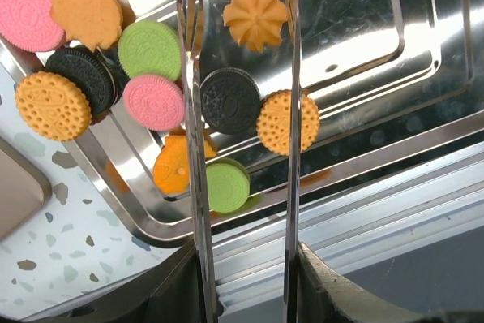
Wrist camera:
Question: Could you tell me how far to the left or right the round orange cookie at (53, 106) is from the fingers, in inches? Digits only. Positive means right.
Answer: -5.4

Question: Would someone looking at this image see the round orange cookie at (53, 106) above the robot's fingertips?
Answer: Yes

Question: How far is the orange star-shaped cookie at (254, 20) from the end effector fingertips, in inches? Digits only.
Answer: 5.7

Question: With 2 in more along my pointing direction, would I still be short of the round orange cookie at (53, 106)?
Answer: Yes

